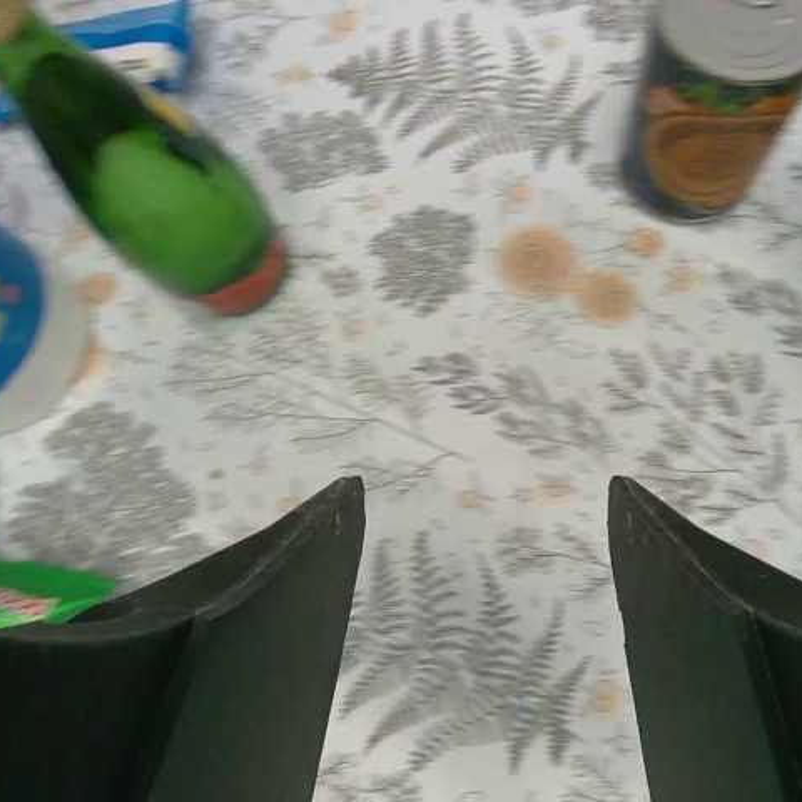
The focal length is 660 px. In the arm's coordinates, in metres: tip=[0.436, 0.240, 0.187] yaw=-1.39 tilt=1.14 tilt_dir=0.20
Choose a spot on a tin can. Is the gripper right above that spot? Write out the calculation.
Tin can: at (729, 67)
Spot straight below the gripper: (508, 543)
Error right in the picture ≈ 0.086 m
Error up in the picture ≈ 0.164 m
Picture right, in the arm's axes = (cos(yaw), sin(yaw)) = (cos(-1.39), sin(-1.39)) = (0.180, -0.984)
Picture up, in the arm's axes = (-sin(yaw), cos(yaw)) = (0.984, 0.180)
Move = error right × picture right + error up × picture up = 0.086 × (0.180, -0.984) + 0.164 × (0.984, 0.180) = (0.177, -0.055) m
Goal = tip + move = (0.436, 0.240) + (0.177, -0.055) = (0.613, 0.185) m
Length of the move = √(0.177² + (-0.055)²) = 0.185 m
Lined up (within 0.02 m)? 0.185 ≥ 0.02, so no
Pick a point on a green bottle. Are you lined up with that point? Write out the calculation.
Green bottle: at (157, 187)
Spot straight below the gripper: (508, 543)
Error right in the picture ≈ -0.129 m
Error up in the picture ≈ 0.125 m
Picture right, in the arm's axes = (cos(yaw), sin(yaw)) = (cos(-1.39), sin(-1.39)) = (0.180, -0.984)
Picture up, in the arm's axes = (-sin(yaw), cos(yaw)) = (0.984, 0.180)
Move = error right × picture right + error up × picture up = -0.129 × (0.180, -0.984) + 0.125 × (0.984, 0.180) = (0.100, 0.149) m
Goal = tip + move = (0.436, 0.240) + (0.100, 0.149) = (0.536, 0.389) m
Length of the move = √(0.100² + 0.149²) = 0.179 m
Lined up (within 0.02 m)? 0.179 ≥ 0.02, so no
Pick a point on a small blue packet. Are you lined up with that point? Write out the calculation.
Small blue packet: at (146, 40)
Spot straight below the gripper: (508, 543)
Error right in the picture ≈ -0.199 m
Error up in the picture ≈ 0.272 m
Picture right, in the arm's axes = (cos(yaw), sin(yaw)) = (cos(-1.39), sin(-1.39)) = (0.180, -0.984)
Picture up, in the arm's axes = (-sin(yaw), cos(yaw)) = (0.984, 0.180)
Move = error right × picture right + error up × picture up = -0.199 × (0.180, -0.984) + 0.272 × (0.984, 0.180) = (0.232, 0.245) m
Goal = tip + move = (0.436, 0.240) + (0.232, 0.245) = (0.668, 0.485) m
Length of the move = √(0.232² + 0.245²) = 0.337 m
Lined up (within 0.02 m)? 0.337 ≥ 0.02, so no
